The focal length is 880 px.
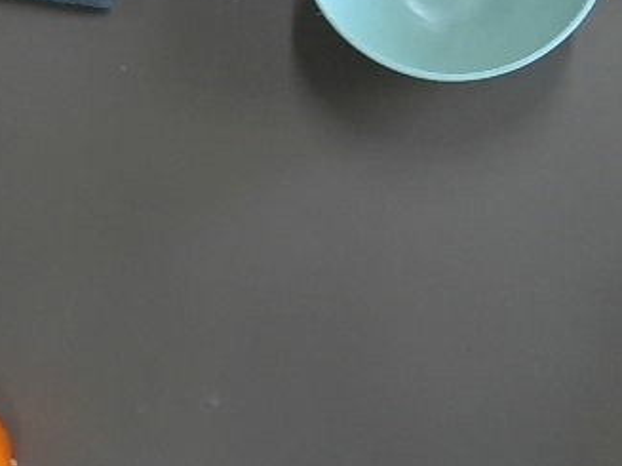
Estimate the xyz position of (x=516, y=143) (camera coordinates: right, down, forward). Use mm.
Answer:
(98, -43, 418)

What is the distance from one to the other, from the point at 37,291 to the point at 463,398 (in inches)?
8.43

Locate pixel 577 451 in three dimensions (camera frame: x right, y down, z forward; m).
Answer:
(0.121, 0.099, 0.410)

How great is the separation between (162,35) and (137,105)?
38 mm

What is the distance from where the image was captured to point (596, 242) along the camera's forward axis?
16.24 inches

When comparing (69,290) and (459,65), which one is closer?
(459,65)

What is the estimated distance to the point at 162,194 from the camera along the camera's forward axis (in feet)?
1.44

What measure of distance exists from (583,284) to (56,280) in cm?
25.5

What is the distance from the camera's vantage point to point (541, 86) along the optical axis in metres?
0.42

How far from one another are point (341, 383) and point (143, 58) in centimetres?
18.9

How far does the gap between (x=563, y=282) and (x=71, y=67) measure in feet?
0.87

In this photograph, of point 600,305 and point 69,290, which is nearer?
point 600,305

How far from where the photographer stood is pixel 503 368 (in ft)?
1.36

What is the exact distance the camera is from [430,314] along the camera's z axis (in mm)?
420

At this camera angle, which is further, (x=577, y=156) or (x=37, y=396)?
(x=37, y=396)

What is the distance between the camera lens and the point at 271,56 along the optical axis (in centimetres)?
43.3

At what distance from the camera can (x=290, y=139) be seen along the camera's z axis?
0.43 m

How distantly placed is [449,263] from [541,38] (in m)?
0.11

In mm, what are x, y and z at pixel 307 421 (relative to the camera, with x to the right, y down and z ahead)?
(-2, 88, 425)

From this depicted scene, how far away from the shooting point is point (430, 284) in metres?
0.42

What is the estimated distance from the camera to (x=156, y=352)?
0.43m
